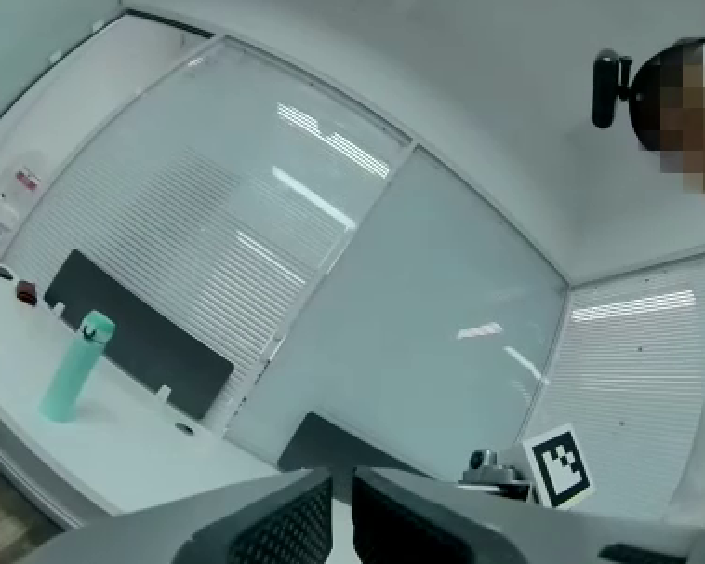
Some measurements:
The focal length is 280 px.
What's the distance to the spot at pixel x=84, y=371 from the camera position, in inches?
15.3 inches

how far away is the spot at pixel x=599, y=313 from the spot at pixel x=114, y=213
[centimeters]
246.4 centimeters

